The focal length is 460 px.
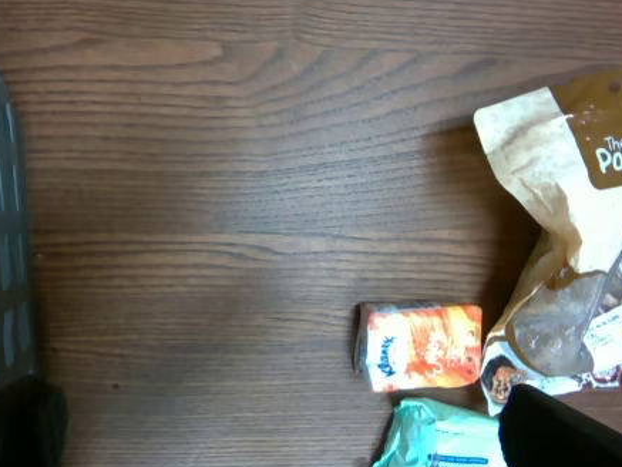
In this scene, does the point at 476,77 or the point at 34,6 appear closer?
the point at 34,6

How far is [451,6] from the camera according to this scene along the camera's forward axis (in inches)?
12.61

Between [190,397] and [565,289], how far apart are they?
0.783 feet

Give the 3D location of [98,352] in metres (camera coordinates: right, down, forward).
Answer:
(-0.136, 0.076, 0.286)

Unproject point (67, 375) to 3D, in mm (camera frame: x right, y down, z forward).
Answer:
(-156, 91, 283)

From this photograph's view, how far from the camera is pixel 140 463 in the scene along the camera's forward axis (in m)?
0.29

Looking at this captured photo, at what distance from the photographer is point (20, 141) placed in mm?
268

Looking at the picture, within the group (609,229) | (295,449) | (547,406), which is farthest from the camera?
(295,449)

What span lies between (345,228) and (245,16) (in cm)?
15.2

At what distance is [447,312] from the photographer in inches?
11.79

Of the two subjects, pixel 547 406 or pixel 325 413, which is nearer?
pixel 547 406

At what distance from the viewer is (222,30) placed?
29.4 centimetres

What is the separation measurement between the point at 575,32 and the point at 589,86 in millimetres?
93

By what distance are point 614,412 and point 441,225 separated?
0.633 feet

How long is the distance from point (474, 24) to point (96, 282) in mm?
305

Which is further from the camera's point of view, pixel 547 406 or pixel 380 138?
pixel 380 138

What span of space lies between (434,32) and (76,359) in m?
0.32

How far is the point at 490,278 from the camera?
1.085ft

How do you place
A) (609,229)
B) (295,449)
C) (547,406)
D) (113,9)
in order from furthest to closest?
1. (295,449)
2. (113,9)
3. (609,229)
4. (547,406)

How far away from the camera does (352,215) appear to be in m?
0.31

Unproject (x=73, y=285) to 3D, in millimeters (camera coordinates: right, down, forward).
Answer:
(-151, 33, 282)

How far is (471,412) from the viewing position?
311 millimetres

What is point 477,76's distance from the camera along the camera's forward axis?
325mm
